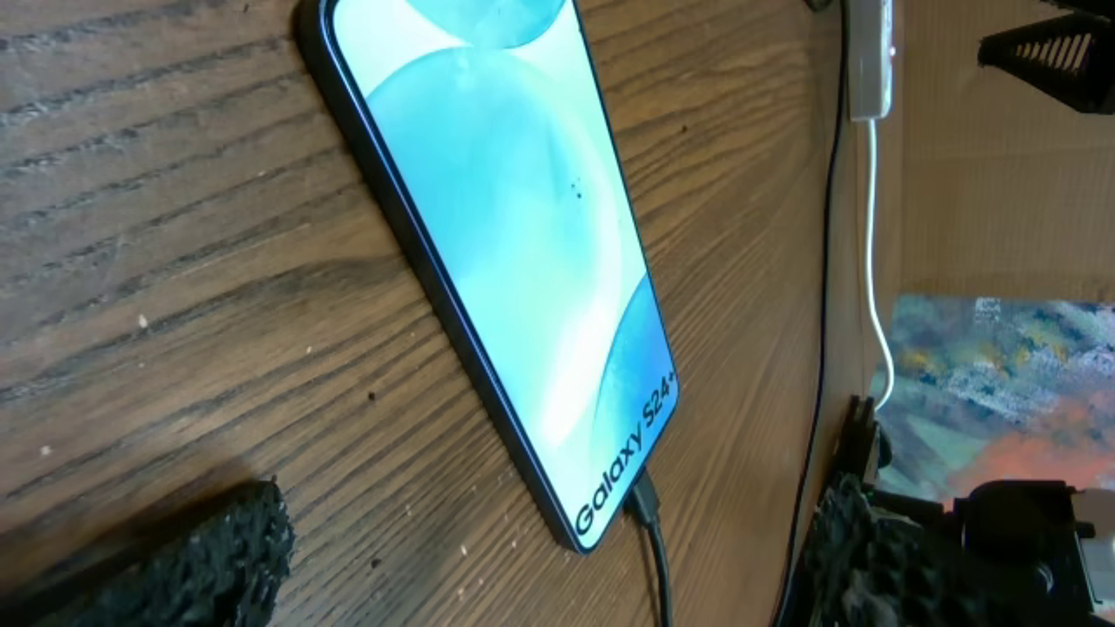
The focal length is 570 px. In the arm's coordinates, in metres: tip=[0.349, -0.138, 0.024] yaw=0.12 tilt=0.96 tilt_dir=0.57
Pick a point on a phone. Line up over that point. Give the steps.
Phone: at (459, 86)
Going straight down, the gripper lands at: (403, 462)
Offset right in the image ≈ 0.008 m
Offset up in the image ≈ 0.078 m
Image right, in the arm's axes = (cos(yaw), sin(yaw)) = (cos(0.12), sin(0.12)) = (0.993, 0.120)
Image up, in the arm's axes = (-sin(yaw), cos(yaw)) = (-0.120, 0.993)
Move = offset right × image right + offset up × image up = 0.008 × (0.993, 0.120) + 0.078 × (-0.120, 0.993) = (-0.001, 0.078) m
Goal = tip + move = (0.349, -0.138) + (-0.001, 0.078) = (0.348, -0.060) m
Distance to move = √((-0.001)² + 0.078²) = 0.078 m
Lined up to begin with (within 0.02 m)? 0.078 ≥ 0.02, so no
